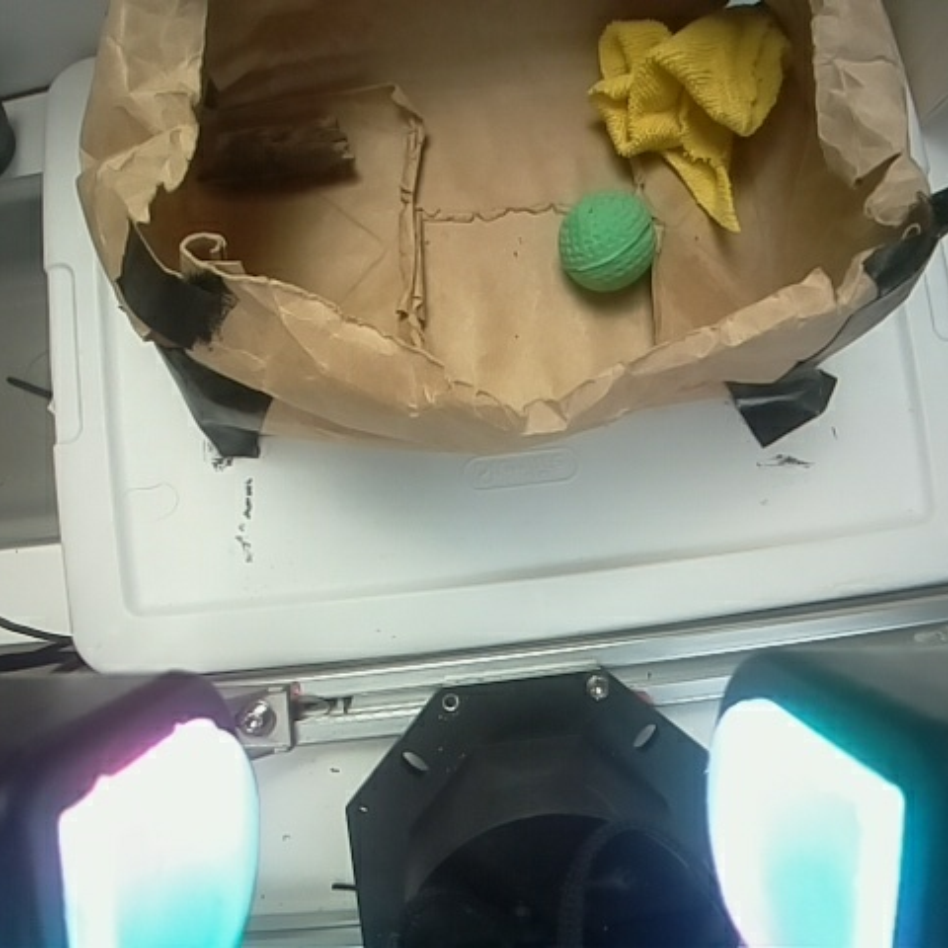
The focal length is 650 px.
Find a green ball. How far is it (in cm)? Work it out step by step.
Location: (611, 239)
Endpoints: (608, 190), (608, 293)
Apparent span = 293 - 190 = 103 px
Real span ~ 4.1 cm
Distance from the camera = focal length * real span / apparent span = 650 * 4.1 / 103 = 25.9 cm
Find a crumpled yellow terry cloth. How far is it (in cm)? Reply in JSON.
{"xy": [696, 87], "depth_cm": 25.1}
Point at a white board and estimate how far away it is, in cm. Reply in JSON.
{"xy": [550, 536], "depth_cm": 28.4}
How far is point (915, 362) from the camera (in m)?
0.28
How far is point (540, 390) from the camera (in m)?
0.28
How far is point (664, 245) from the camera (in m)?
0.28
